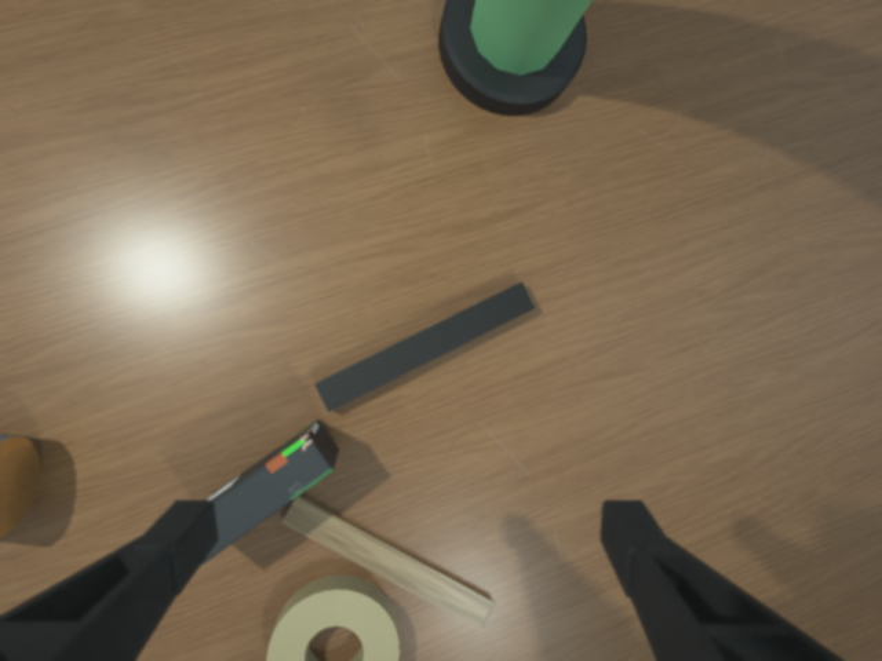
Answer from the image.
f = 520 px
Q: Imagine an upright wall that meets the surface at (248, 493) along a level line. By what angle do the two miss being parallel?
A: ~90°.
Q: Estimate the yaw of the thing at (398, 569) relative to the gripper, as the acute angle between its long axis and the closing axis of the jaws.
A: ~31°.
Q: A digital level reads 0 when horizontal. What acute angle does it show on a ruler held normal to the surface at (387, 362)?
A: ~90°.
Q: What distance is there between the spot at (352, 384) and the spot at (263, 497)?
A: ~8 cm.
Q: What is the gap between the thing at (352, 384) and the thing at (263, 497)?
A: ~1 cm.
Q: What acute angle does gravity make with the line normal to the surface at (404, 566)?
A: ~0°.
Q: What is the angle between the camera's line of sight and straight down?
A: ~8°.
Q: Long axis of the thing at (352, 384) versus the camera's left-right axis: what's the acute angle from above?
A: ~26°.
